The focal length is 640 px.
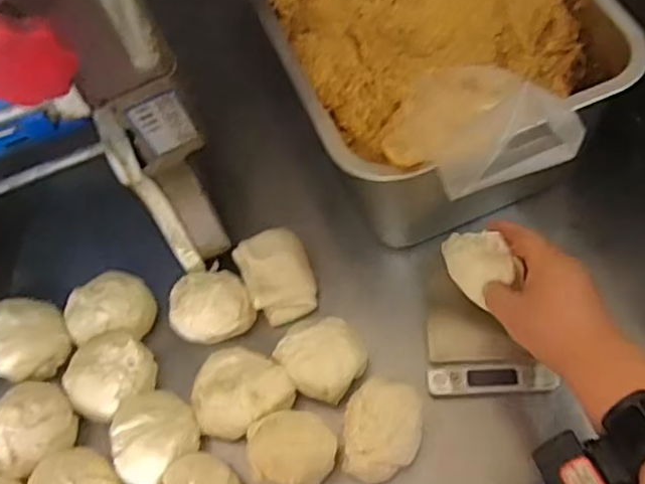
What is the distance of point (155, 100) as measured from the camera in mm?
412

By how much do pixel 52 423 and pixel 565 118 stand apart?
0.439 meters

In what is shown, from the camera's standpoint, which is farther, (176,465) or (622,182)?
(622,182)

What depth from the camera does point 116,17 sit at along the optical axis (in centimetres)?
36.9

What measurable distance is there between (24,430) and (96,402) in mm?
54

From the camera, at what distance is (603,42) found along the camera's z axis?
51.1 centimetres

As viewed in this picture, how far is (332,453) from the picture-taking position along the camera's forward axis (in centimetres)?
47.8

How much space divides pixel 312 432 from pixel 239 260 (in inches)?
7.15

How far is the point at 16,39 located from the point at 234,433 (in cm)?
32.4

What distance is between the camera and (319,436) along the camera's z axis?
46.5 centimetres

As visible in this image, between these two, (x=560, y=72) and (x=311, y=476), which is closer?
(x=311, y=476)

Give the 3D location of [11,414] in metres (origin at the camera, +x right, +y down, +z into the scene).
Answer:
(-0.239, 0.134, 0.526)

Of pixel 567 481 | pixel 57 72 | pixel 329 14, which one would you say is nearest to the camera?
pixel 57 72

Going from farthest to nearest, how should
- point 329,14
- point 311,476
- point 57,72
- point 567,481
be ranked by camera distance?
point 329,14 > point 311,476 > point 567,481 > point 57,72

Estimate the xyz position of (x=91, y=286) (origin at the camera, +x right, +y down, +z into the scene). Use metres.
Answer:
(-0.200, 0.039, 0.586)

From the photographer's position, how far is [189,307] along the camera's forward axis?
21.57 inches

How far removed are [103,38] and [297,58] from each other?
187mm

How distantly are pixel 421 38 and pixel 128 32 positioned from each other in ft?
0.868

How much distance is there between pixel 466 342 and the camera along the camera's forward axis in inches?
20.63

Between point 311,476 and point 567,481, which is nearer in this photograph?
point 567,481

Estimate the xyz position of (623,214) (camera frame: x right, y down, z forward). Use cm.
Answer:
(28.7, -2.6, 58.8)

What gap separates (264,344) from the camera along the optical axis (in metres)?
0.563

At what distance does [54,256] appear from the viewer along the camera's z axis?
64.0 centimetres
